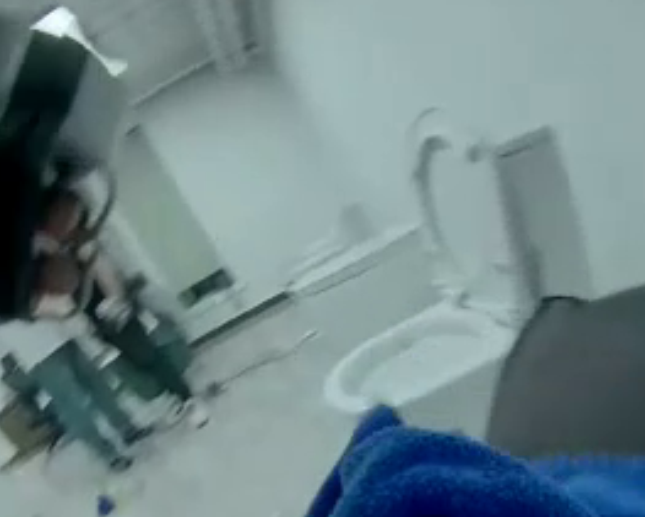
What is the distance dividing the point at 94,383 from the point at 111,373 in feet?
0.677

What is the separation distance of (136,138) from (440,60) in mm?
3841

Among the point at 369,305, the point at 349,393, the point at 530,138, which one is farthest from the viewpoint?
the point at 369,305

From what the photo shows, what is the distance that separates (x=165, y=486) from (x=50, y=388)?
3.074 feet

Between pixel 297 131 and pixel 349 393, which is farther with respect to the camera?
pixel 297 131

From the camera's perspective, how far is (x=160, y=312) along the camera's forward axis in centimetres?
234.8

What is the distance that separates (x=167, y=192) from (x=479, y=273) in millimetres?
4175

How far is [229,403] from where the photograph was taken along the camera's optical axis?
2036 millimetres

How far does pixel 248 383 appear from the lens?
2213mm

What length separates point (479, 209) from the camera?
2.200 ft

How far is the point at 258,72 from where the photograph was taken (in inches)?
164.71

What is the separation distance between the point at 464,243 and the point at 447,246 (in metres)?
0.098

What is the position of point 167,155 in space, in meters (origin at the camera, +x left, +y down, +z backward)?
(1.699, -1.215, -4.220)

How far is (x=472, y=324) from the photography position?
0.789 metres

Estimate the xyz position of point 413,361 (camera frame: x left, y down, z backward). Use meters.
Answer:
(-0.231, 0.251, -0.892)

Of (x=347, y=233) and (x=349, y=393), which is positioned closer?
(x=349, y=393)

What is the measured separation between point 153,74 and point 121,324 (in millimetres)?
2983

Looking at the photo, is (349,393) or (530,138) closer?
(530,138)

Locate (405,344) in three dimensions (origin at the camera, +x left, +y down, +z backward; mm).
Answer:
(-221, 218, -944)

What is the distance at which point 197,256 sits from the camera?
433.6 centimetres

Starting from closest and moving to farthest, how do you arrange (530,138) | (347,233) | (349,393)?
(530,138) < (349,393) < (347,233)

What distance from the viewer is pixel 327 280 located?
1.658m

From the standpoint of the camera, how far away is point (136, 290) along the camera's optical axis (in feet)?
7.148
